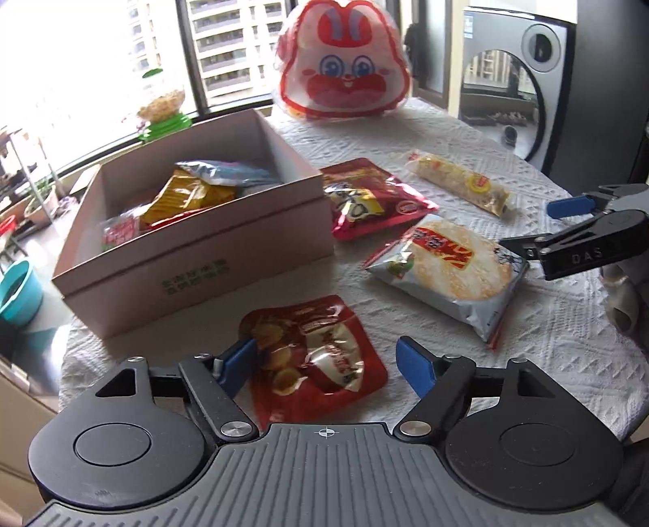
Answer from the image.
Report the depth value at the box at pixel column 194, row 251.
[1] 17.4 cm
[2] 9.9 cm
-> 1
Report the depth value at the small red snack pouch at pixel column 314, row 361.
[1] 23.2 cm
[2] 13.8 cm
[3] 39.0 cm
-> 2
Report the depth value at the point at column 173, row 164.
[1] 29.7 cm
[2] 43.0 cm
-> 1
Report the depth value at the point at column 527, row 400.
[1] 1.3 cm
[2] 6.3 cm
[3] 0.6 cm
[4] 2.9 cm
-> 2
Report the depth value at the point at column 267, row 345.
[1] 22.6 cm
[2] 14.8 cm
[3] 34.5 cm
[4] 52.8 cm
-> 2
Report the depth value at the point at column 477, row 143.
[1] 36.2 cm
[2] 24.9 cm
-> 1
